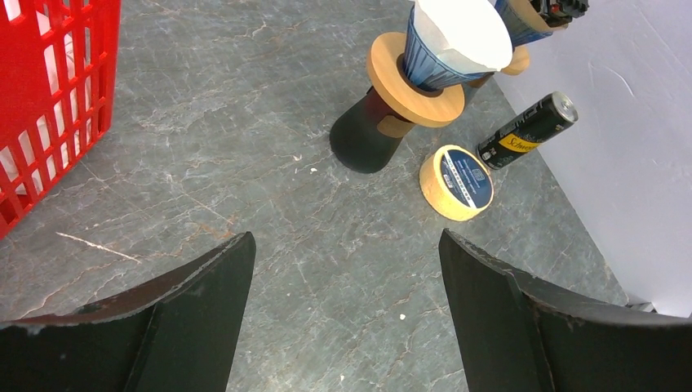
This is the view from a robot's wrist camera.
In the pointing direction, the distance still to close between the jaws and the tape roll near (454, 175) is 25.4 centimeters.
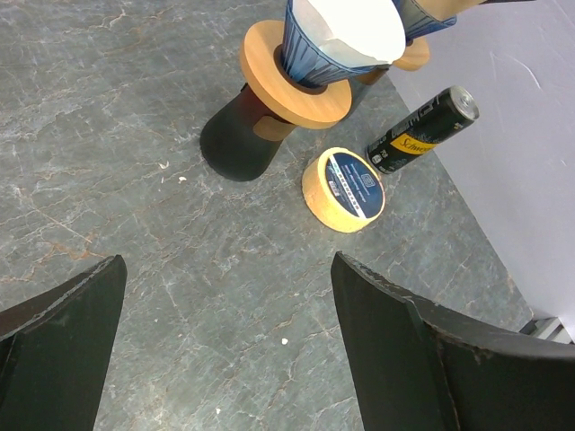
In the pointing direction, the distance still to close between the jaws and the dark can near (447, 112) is 32.3 centimeters.
